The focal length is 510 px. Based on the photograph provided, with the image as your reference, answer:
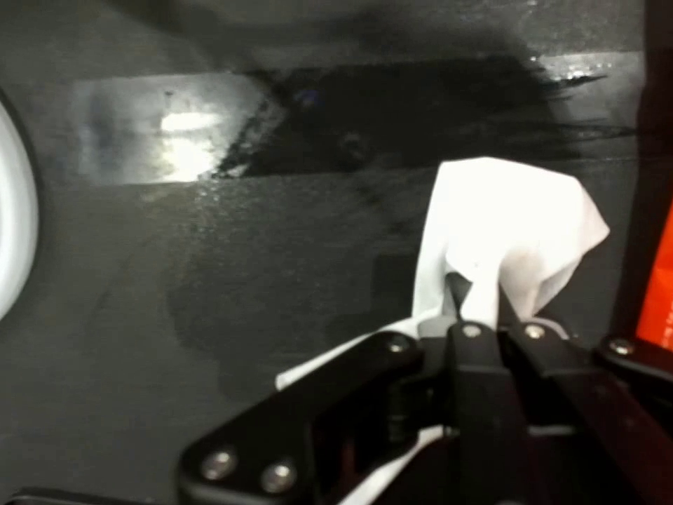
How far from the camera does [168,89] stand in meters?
0.159

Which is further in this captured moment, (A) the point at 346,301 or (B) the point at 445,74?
(A) the point at 346,301

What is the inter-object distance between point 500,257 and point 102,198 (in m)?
0.125

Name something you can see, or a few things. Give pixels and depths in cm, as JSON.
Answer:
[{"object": "crumpled white wet wipe", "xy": [510, 211], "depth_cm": 14.4}]

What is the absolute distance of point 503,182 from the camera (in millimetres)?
146

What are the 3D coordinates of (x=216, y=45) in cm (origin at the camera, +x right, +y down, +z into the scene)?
(-3.5, -6.1, 15.5)

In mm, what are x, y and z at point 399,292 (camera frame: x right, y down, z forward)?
(21, 13, 169)

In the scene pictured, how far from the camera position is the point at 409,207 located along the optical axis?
0.162m

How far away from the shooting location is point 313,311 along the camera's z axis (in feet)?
0.572

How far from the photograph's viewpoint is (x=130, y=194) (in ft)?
0.556

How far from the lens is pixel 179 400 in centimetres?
18.8

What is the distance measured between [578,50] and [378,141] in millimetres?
64

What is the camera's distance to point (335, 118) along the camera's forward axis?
0.157m

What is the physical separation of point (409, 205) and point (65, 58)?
112 millimetres

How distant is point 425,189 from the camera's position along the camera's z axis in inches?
6.29

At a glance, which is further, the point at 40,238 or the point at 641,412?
the point at 40,238

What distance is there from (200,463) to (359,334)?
0.313 feet

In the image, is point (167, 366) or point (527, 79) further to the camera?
point (167, 366)
